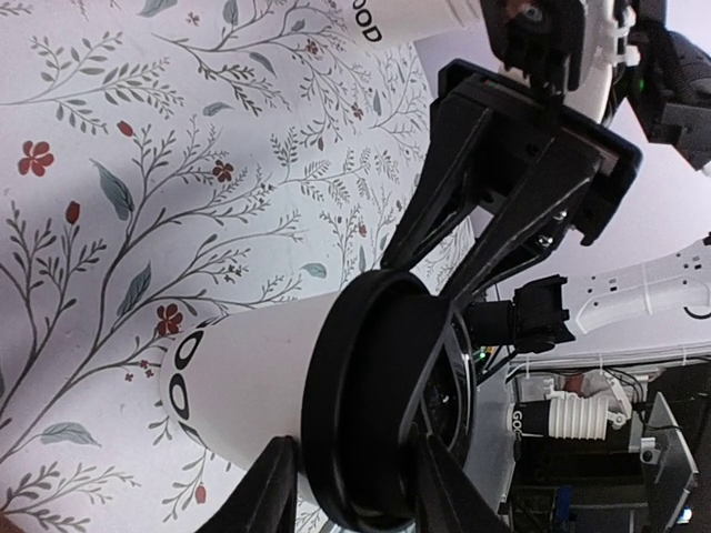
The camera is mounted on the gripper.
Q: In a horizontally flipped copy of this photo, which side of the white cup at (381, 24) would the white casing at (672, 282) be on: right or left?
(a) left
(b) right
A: a
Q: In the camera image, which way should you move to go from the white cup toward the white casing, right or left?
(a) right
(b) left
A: a
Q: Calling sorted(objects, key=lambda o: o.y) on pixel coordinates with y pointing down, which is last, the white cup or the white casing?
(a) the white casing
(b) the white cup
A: a
